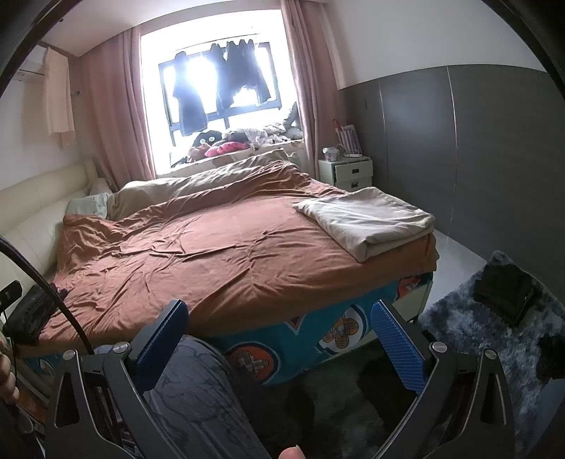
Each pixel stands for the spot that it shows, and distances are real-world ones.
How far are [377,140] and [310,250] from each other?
5.425 ft

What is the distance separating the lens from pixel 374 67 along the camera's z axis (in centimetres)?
139.4

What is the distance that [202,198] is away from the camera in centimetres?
121.3

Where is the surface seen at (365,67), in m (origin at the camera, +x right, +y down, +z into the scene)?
(0.784, -1.598, 1.469)

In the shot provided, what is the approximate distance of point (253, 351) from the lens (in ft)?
1.770

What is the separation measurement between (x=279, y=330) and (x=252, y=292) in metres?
0.129

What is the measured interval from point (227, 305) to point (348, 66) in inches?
92.88

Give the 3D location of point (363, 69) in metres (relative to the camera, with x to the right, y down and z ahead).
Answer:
(0.771, -1.597, 1.511)

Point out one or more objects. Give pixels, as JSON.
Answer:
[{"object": "bed", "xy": [318, 335]}, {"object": "folded beige cloth", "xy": [367, 219]}, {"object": "grey shaggy rug", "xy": [487, 332]}, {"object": "white nightstand", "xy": [346, 173]}, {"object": "black bag", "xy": [32, 311]}]

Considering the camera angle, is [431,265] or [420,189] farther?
[420,189]

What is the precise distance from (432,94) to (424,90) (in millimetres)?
79

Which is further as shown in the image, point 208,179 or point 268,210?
point 208,179

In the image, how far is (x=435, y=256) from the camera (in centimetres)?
62.5

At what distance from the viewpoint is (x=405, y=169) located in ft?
5.199

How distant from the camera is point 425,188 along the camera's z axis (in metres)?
1.463

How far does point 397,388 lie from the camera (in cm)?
53.9

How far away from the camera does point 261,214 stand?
3.144 ft

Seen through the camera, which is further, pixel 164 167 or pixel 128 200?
pixel 164 167
